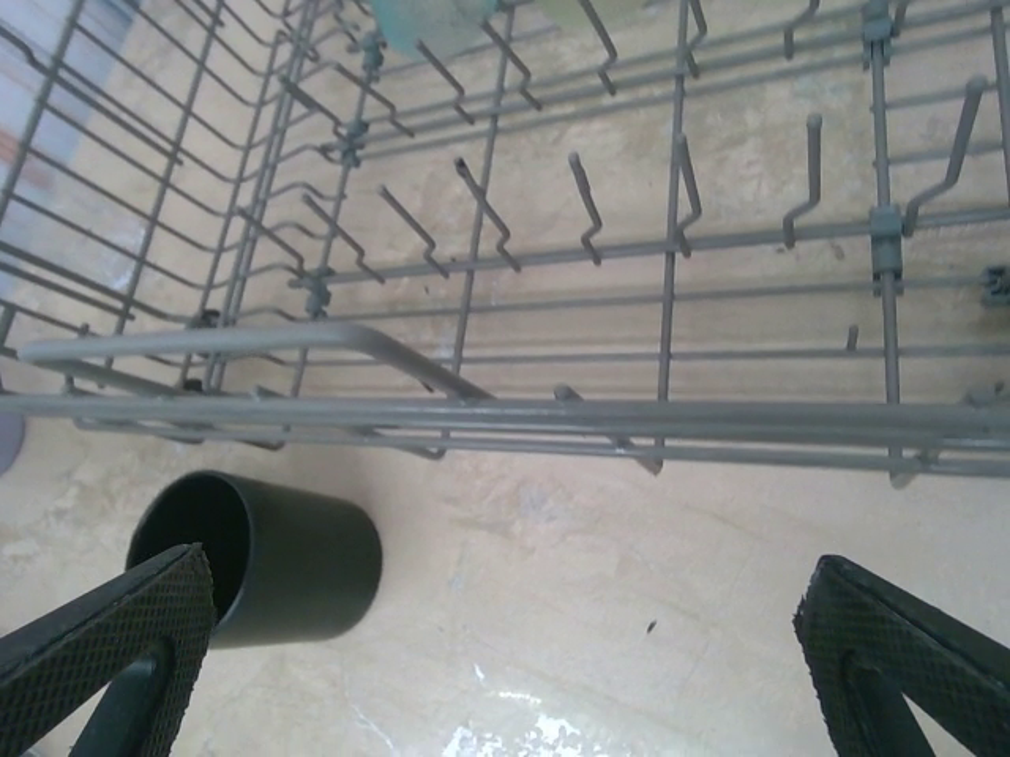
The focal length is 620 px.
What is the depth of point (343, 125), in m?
0.472
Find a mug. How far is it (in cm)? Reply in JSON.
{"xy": [276, 560], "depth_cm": 27.4}
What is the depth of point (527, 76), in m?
0.413
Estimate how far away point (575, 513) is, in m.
0.309
